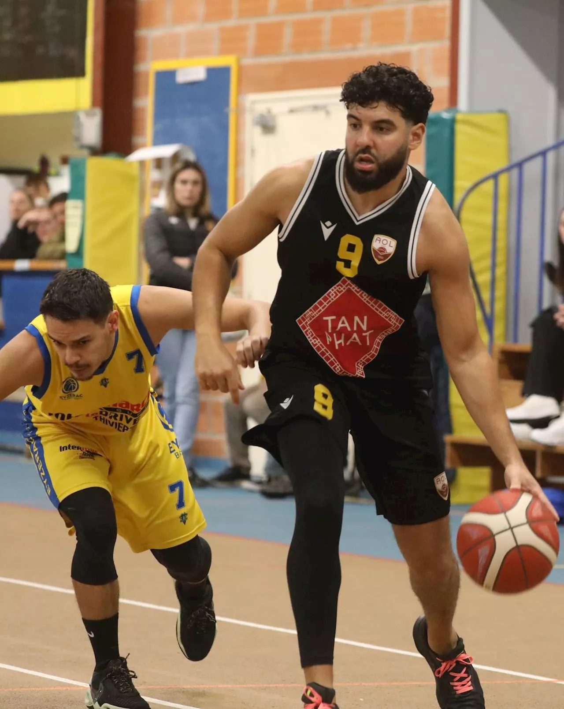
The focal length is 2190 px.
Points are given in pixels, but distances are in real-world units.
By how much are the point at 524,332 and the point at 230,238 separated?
374 inches

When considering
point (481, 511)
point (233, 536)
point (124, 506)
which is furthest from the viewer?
point (233, 536)

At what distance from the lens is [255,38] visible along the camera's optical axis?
1750 centimetres

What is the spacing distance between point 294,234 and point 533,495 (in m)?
0.97

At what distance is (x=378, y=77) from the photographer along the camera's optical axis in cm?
586

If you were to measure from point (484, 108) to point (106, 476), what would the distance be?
8.79m

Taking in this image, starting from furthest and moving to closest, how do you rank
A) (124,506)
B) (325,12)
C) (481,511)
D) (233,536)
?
(325,12), (233,536), (124,506), (481,511)

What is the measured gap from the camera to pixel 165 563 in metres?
7.48

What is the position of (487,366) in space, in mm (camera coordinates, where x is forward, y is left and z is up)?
(6104, -573, -33)

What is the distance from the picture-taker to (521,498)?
5825mm

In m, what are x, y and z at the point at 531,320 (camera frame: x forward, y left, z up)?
(15.45, -1.76, 0.24)

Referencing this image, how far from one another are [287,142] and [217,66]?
5.16 ft

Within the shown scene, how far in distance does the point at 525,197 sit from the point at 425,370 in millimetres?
9277

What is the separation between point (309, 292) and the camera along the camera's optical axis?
603cm

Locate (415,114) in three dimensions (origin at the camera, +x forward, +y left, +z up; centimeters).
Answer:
(595, -36, 65)

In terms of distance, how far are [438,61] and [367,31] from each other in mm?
905

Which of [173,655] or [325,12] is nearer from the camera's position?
[173,655]

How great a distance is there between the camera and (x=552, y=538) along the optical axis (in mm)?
5906

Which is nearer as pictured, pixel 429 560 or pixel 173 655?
pixel 429 560

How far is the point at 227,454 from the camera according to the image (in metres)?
18.0

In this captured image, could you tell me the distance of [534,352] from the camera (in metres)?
13.7

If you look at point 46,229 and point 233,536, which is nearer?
point 233,536

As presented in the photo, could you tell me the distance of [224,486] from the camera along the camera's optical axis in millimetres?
15926
